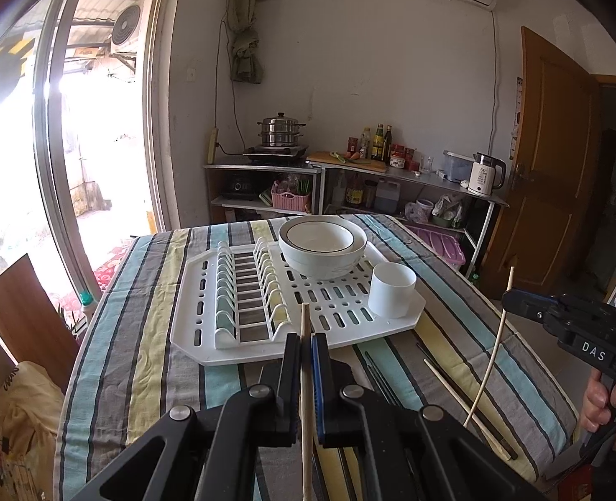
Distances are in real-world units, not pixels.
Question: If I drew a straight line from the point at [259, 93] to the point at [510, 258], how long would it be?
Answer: Approximately 2.11 m.

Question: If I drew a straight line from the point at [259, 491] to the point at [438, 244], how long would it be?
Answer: Approximately 1.61 m.

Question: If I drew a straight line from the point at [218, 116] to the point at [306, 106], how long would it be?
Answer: Approximately 0.60 m.

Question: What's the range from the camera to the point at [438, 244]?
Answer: Close to 1.48 m.

